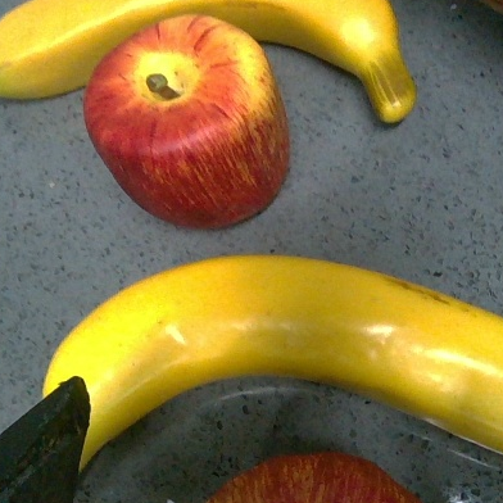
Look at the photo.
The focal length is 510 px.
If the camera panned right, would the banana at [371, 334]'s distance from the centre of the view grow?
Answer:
No
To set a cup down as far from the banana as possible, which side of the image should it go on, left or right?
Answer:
Left
